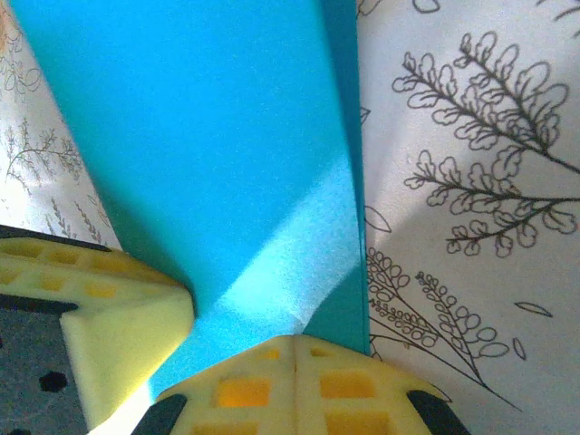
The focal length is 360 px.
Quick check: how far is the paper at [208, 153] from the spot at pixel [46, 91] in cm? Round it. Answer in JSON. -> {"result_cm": 10}
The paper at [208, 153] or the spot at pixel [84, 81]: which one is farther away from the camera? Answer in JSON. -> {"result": "spot at pixel [84, 81]"}
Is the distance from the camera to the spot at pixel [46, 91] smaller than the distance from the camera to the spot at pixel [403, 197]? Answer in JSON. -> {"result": false}
